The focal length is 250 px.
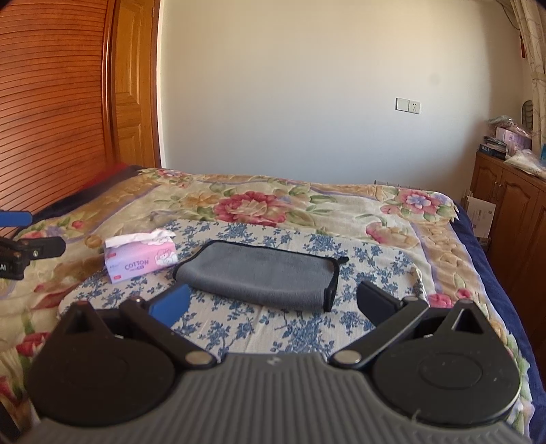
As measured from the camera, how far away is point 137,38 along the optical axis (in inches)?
48.82

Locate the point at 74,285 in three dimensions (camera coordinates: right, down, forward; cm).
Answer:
(-43.0, 13.3, 40.7)

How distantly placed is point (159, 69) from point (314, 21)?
1.19 meters

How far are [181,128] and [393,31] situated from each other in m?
1.64

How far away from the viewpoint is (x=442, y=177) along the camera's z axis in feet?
4.48

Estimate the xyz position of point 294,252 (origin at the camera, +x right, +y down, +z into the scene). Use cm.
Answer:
(4.1, 5.9, 51.5)

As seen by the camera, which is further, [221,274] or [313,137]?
[313,137]

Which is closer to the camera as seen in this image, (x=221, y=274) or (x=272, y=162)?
(x=221, y=274)

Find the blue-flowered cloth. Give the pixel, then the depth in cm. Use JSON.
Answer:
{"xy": [290, 328], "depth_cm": 33.7}

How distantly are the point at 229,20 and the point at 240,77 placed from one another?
0.46 m

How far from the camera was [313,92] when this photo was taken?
55.00 inches

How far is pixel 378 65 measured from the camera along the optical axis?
3.968 feet

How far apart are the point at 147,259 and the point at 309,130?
134.6 cm

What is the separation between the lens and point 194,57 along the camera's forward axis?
1.46 meters

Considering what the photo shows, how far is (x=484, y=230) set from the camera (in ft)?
3.48

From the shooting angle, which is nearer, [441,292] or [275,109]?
[441,292]

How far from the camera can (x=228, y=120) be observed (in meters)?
1.61

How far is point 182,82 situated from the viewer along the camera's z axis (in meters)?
1.57
